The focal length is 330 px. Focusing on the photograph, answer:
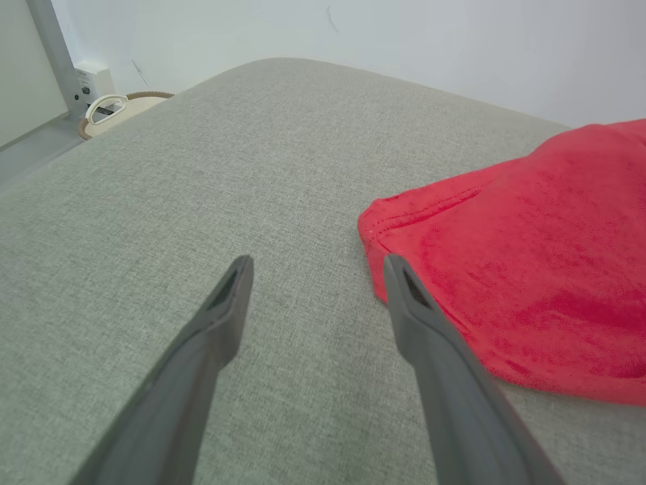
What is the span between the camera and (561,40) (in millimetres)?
431

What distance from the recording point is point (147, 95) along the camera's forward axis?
657 millimetres

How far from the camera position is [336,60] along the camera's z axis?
54.5 centimetres

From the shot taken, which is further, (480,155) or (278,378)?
(480,155)

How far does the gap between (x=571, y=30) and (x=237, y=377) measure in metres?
0.57

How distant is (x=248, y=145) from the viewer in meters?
0.23

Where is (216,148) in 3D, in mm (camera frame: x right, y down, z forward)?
(-75, -66, 227)

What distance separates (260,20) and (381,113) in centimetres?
40.4

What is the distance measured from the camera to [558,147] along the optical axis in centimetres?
18.4

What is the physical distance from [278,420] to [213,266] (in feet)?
0.26

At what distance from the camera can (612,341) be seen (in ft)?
0.46

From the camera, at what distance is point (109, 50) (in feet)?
2.19

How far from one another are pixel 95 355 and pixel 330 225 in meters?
0.13

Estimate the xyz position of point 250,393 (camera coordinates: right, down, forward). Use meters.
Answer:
(-0.029, 0.060, 0.125)

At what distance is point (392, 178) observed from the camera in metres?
0.21

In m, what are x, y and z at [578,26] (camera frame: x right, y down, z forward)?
(0.331, -0.280, 0.417)

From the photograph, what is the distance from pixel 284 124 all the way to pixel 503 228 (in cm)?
17.3

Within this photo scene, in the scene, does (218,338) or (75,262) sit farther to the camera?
(75,262)

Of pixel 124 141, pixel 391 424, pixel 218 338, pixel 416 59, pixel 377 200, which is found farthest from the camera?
pixel 416 59

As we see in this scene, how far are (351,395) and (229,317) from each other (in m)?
0.07

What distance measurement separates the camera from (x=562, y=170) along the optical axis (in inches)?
6.87

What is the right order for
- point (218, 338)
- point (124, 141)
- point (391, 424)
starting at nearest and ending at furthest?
point (218, 338) → point (391, 424) → point (124, 141)
